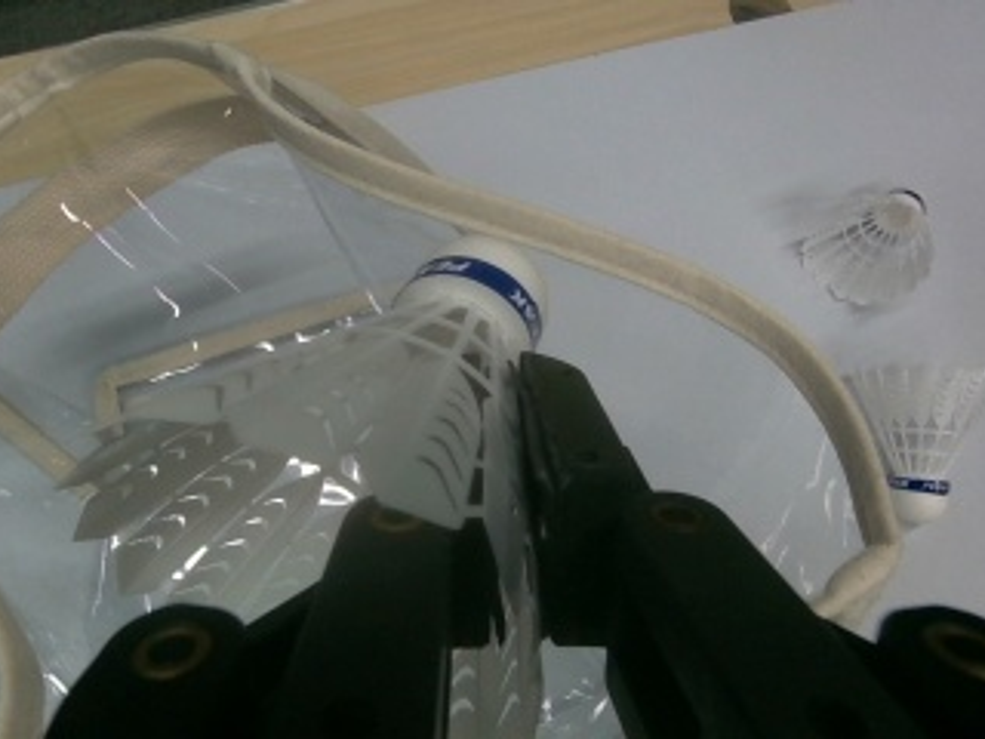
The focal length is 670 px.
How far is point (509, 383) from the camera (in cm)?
11.2
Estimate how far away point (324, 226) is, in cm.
35.8
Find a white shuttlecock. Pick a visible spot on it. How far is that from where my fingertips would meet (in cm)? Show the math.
Where the fingertips would meet: at (491, 413), depth ≈ 11.4 cm
White shuttlecock: at (921, 401), depth ≈ 32.5 cm
Forward = object depth - fingertip depth = 32.5 - 11.4 = 21.1 cm
Right of the fingertips ≈ 22.9 cm
Down from the fingertips ≈ 0.8 cm
Straight-line distance = √(forward² + right² + down²) = √(21.1² + 22.9² + 0.8²) = 31.1 cm
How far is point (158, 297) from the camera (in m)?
0.337
